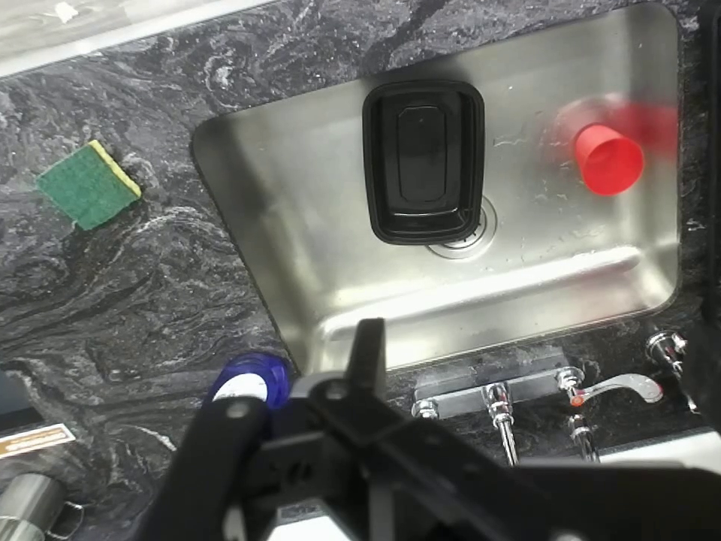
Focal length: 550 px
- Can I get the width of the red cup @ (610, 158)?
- Maybe 77 mm.
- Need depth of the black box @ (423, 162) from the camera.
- Roughly 756 mm from the viewpoint.
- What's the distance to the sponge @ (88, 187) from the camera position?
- The camera is 604 mm from the sponge @ (88, 187).
